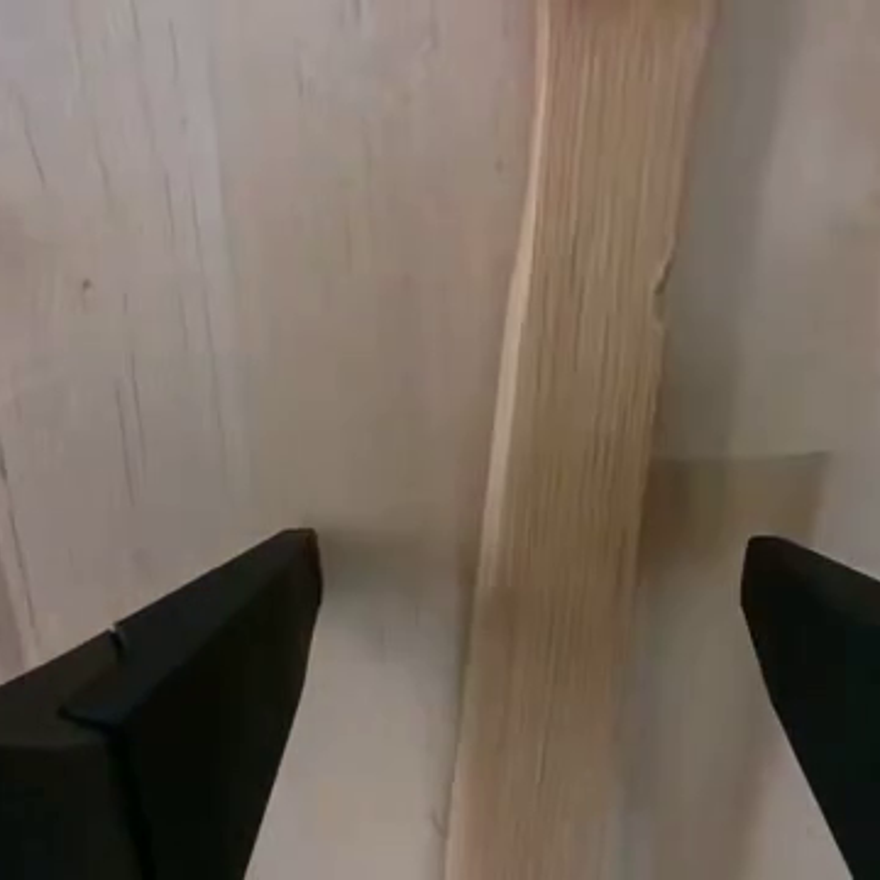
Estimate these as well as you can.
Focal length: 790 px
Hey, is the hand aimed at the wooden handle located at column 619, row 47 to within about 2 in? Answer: no
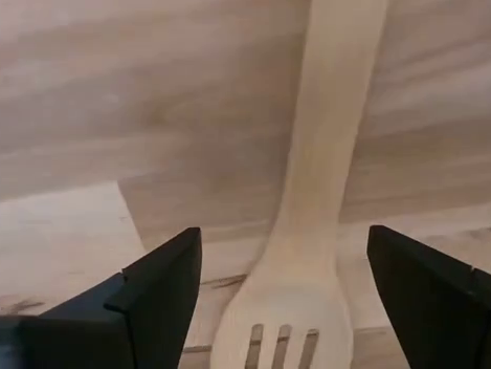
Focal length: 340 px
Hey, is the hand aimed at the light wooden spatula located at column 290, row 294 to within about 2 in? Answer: yes
